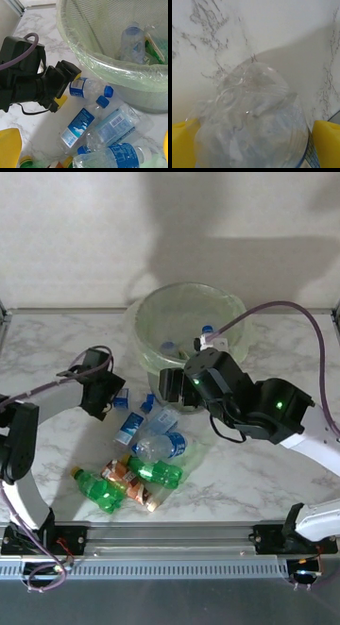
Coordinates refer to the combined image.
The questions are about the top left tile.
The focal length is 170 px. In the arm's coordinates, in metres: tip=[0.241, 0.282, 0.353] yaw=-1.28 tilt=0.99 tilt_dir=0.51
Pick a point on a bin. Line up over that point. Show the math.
Bin: pixel (95, 61)
Where the gripper would land: (140, 161)
Offset right in the image ≈ -0.014 m
Offset up in the image ≈ 0.089 m
Image right, in the arm's axes = (cos(yaw), sin(yaw)) = (cos(-1.28), sin(-1.28)) = (0.287, -0.958)
Image up, in the arm's axes = (-sin(yaw), cos(yaw)) = (0.958, 0.287)
Move = offset right × image right + offset up × image up = -0.014 × (0.287, -0.958) + 0.089 × (0.958, 0.287) = (0.081, 0.039) m
Goal = tip + move = (0.241, 0.282) + (0.081, 0.039) = (0.322, 0.321) m
Distance to move = √(0.081² + 0.039²) = 0.090 m
Lined up before moving (within 0.02 m)? 0.090 ≥ 0.02, so no
